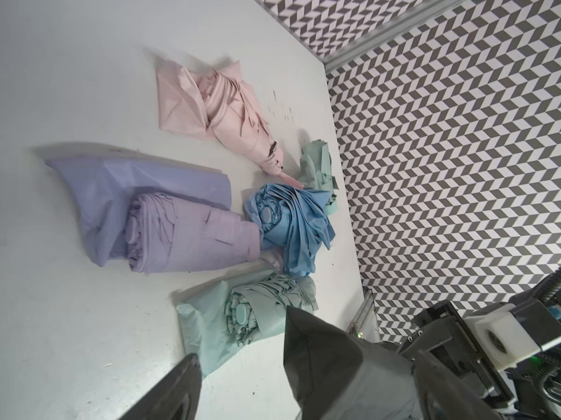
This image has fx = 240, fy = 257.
Q1. Does the surface at (437, 126) appear closer to the camera than the surface at (283, 48) in this picture?
(A) Yes
(B) No
A1. B

Q2. Now determine: the surface at (323, 19) or the surface at (107, 385), which is farther from the camera?
(A) the surface at (323, 19)
(B) the surface at (107, 385)
A2. A

Q3. I'd like the distance from the camera to the surface at (495, 78).
(A) 239.1 centimeters
(B) 148.6 centimeters
(C) 92.4 centimeters
(D) 57.4 centimeters
A3. D

Q4. From where this photo was taken, how far away is the surface at (203, 105)?
(A) 56.5 centimeters
(B) 30.0 centimeters
(C) 106.5 centimeters
(D) 15.9 centimeters
A4. B

Q5. Depth of the surface at (519, 116) from the viewer?
(A) 11.7 centimeters
(B) 33.0 centimeters
(C) 19.7 centimeters
(D) 55.4 centimeters
A5. D

Q6. In the actual world, the surface at (437, 126) is how far from the surface at (323, 19)?
(A) 40.3 centimeters
(B) 17.5 centimeters
(C) 11.5 centimeters
(D) 26.5 centimeters
A6. A

